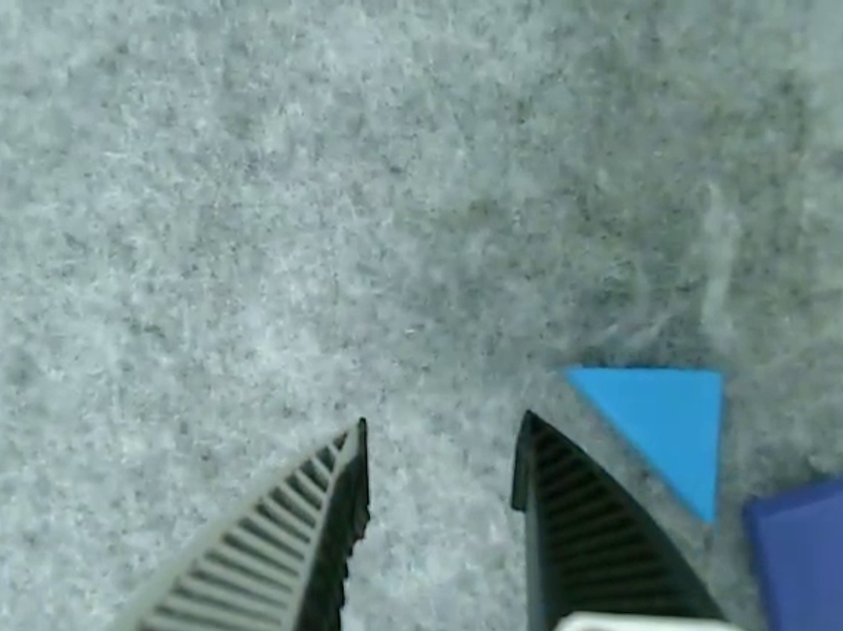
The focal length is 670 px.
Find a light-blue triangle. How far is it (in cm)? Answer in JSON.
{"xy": [658, 418], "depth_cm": 14.0}
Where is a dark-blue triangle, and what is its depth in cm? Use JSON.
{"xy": [826, 552], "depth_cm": 14.3}
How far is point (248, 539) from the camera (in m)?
0.093
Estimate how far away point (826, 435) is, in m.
0.151
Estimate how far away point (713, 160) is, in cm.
14.1
